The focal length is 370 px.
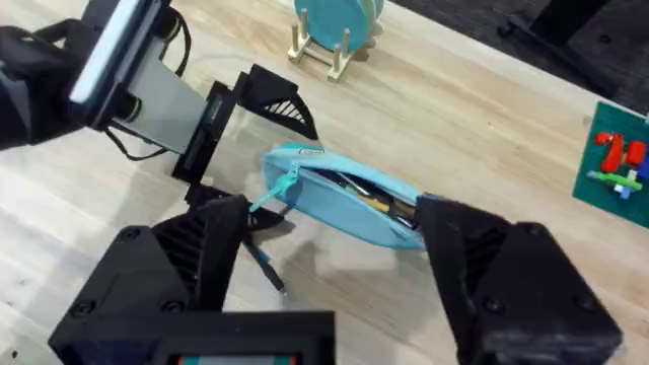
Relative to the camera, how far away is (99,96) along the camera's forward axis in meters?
0.23

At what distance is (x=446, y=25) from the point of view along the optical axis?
160.1 cm

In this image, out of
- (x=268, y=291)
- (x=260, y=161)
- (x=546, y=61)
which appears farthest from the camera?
(x=546, y=61)

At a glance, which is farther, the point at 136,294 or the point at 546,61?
the point at 546,61

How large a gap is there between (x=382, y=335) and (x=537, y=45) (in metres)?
1.49

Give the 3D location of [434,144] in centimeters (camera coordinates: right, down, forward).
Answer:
(15.1, -4.7, 52.8)

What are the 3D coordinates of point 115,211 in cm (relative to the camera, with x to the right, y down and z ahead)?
(-28.4, 4.5, 49.2)

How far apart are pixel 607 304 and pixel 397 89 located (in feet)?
1.30

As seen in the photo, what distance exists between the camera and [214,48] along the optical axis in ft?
1.85

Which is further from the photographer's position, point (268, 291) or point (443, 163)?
point (443, 163)

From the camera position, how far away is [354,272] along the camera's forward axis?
1.571 ft

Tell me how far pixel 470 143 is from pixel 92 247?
0.53m

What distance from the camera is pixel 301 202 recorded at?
0.47 m

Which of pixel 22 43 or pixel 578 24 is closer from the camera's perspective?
pixel 22 43

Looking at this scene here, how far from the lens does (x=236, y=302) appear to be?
0.47 metres

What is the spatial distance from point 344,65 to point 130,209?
0.36 meters

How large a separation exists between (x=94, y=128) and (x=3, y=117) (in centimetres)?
5.2

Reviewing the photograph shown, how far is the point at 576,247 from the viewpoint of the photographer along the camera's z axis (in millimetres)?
492

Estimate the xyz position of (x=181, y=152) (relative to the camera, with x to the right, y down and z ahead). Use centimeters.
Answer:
(-13.7, -2.3, 34.5)

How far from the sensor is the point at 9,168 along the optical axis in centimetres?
50.4

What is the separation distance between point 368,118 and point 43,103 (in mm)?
387

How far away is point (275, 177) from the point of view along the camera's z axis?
0.45 meters

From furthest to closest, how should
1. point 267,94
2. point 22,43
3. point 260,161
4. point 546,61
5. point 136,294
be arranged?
point 546,61, point 260,161, point 267,94, point 22,43, point 136,294
